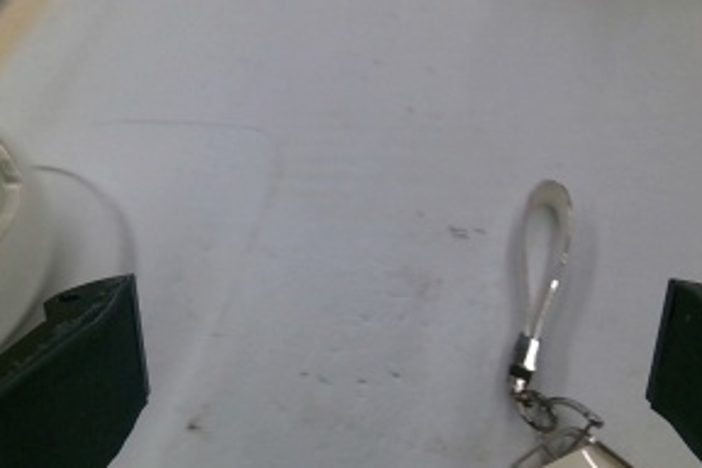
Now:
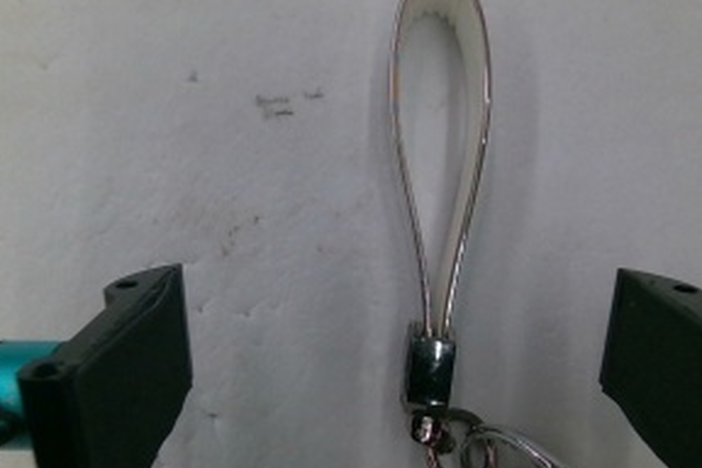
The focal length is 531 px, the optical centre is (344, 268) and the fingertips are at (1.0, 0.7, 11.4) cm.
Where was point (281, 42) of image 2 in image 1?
[467, 206]
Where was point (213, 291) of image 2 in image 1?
[409, 311]
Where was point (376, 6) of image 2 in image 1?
[518, 197]
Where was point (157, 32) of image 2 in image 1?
[406, 192]
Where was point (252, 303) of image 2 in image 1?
[429, 321]
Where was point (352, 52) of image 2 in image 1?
[503, 215]
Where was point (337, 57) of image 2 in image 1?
[495, 216]
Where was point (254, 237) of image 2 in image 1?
[436, 289]
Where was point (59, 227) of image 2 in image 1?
[335, 268]
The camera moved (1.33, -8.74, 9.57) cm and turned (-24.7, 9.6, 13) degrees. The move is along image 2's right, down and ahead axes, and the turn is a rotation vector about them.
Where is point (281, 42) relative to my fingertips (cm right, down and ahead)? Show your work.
Match in image 1: (467, 206)
Lens distortion: small
With the camera's turn undone = (467, 206) rotated by (24.7, -9.6, -13) degrees = (340, -71)
Disparity in y = -71 − 42 = -113 px
Pixels from centre = -71 − 268 = -339 px
Depth = (focal length × move down − pixels from centre × move ahead) / disparity = (531 × (-8.74) − (-339) × 9.57) / (-113) = (-4640.94 − (-3244.23)) / (-113) = -1396.71 / (-113) = 12.4 cm
Right of the camera = (x − centre x) × depth / focal length = (281 − 344) × 12.4 / 531 = -1.5 cm
Down from the camera = (y − centre y) × depth / focal length = (42 − 268) × 12.4 / 531 = -5.3 cm
From the fingertips = (right, down, depth) − fingertips = (-1.5, -5.3, 12.4) − (1.0, 0.7, 11.4) = (-2.5, -6.0, 1.0) cm
Between the fingers? no
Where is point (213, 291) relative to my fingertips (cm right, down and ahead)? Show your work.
Match in image 1: (409, 311)
Lens distortion: small
With the camera's turn undone = (409, 311) rotated by (24.7, -9.6, -13) degrees = (301, 69)
Disparity in y = 69 − 291 = -222 px
Pixels from centre = 69 − 268 = -199 px
Depth = (focal length × move down − pixels from centre × move ahead) / disparity = (531 × (-8.74) − (-199) × 9.57) / (-222) = (-4640.94 − (-1904.43)) / (-222) = -2736.51 / (-222) = 12.3 cm
Right of the camera = (x − centre x) × depth / focal length = (213 − 344) × 12.3 / 531 = -3.0 cm
Down from the camera = (y − centre y) × depth / focal length = (291 − 268) × 12.3 / 531 = 0.5 cm
From the fingertips = (right, down, depth) − fingertips = (-3.0, 0.5, 12.3) − (1.0, 0.7, 11.4) = (-4.0, -0.2, 0.9) cm
Between the fingers? maybe
